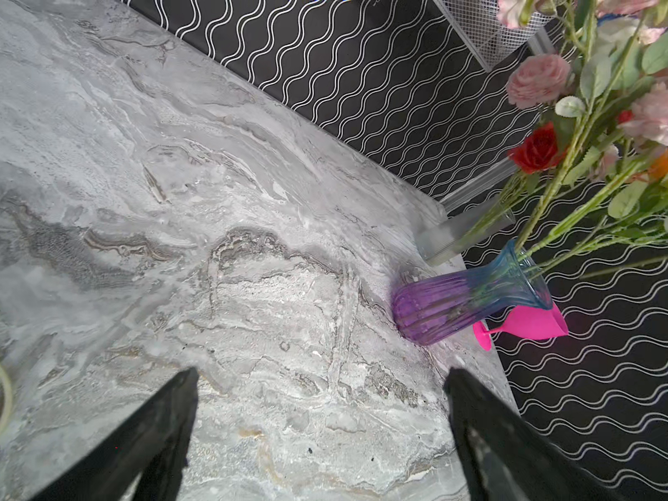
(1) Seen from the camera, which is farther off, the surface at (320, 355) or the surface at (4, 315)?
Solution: The surface at (320, 355).
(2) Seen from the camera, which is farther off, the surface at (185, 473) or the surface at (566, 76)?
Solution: The surface at (566, 76).
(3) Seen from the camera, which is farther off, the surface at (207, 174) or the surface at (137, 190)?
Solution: The surface at (207, 174).
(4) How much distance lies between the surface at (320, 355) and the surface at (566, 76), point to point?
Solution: 0.502 m.
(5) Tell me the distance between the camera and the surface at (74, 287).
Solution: 0.242 m.
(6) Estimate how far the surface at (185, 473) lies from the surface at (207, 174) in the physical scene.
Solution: 0.312 m.
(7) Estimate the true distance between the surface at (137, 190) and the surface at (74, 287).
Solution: 0.117 m.
